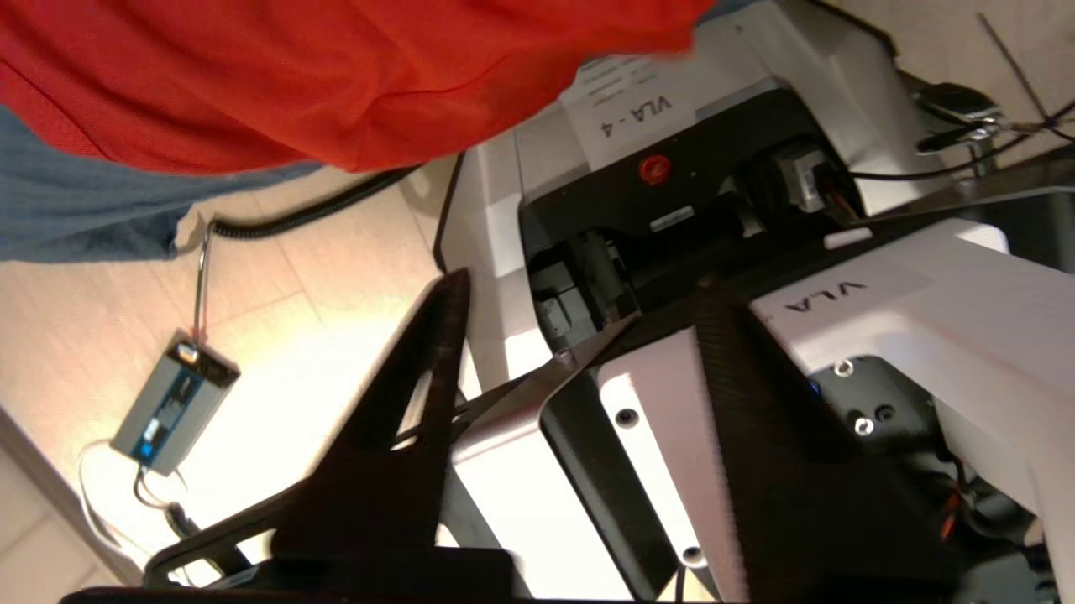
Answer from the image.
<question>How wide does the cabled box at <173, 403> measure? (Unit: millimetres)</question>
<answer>about 114 mm</answer>
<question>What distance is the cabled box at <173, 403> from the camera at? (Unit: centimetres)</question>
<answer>about 88.1 cm</answer>
